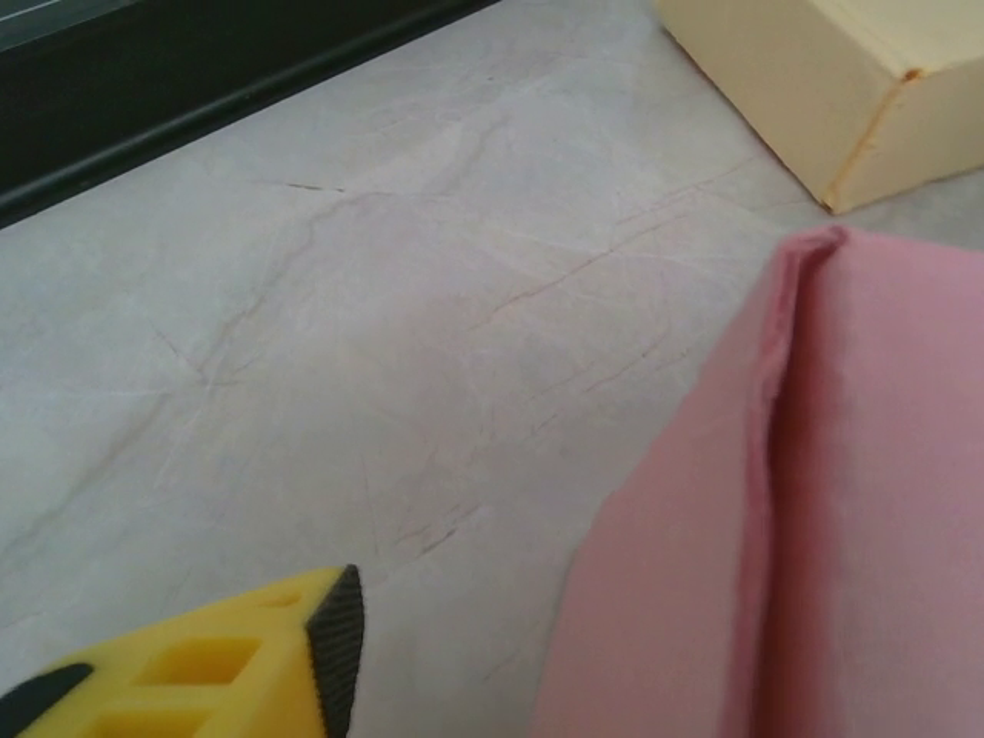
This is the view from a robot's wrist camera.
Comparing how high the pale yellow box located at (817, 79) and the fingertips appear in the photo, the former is higher.
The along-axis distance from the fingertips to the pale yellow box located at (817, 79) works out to 10.8 cm.
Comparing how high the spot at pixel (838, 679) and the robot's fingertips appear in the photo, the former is lower.
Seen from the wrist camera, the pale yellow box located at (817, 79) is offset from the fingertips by 8.8 cm right.
